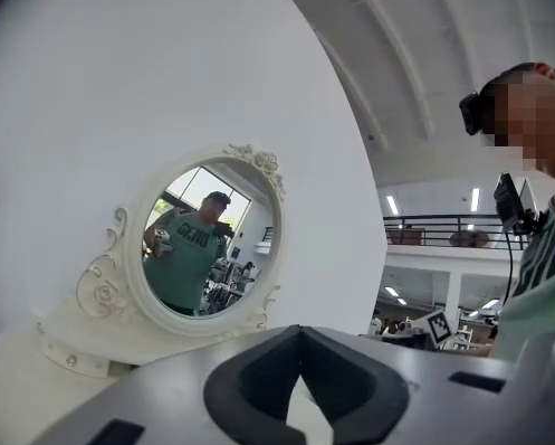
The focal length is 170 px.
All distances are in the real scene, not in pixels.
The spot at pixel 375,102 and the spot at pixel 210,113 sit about 5.54 m from each other.
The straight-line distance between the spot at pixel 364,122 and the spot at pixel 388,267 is 4.27 m.
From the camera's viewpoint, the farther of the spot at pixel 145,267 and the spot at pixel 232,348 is the spot at pixel 145,267.
